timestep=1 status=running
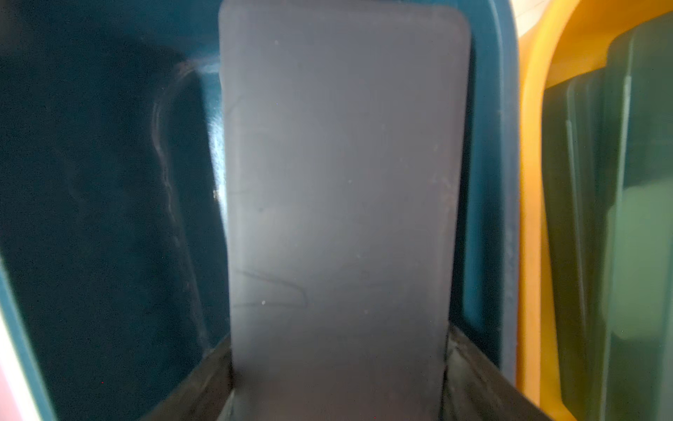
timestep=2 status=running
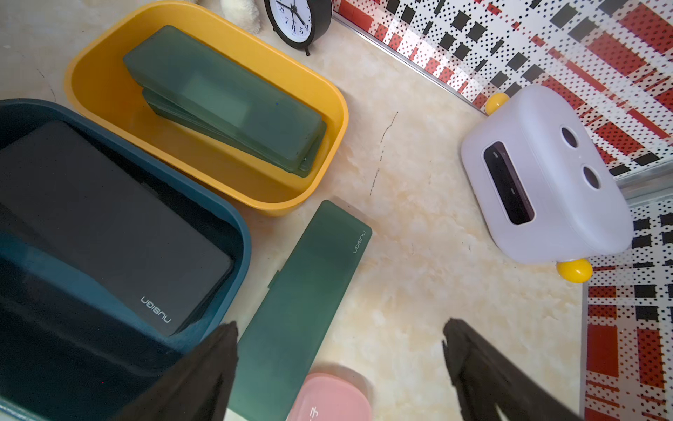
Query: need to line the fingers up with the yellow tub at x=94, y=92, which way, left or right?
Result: Left
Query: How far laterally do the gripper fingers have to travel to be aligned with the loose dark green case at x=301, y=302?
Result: 0.039 m left
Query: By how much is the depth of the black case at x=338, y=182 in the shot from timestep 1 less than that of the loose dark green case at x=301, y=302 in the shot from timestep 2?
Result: 0.169 m
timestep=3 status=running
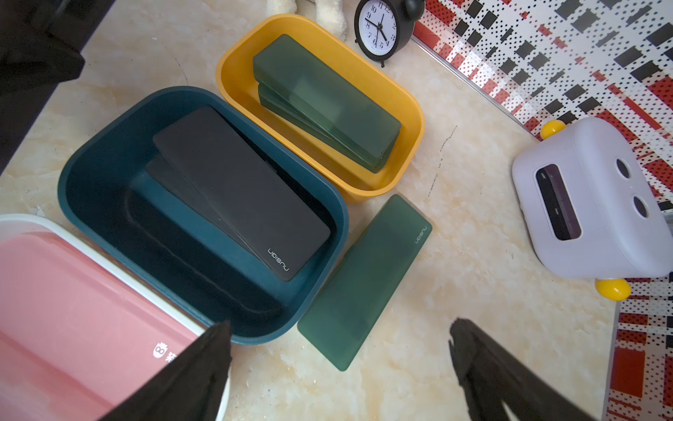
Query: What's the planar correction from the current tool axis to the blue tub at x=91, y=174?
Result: 0.243 m left and 0.012 m up
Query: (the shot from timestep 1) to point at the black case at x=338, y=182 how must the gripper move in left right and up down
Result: 0.000 m left and 0.063 m up
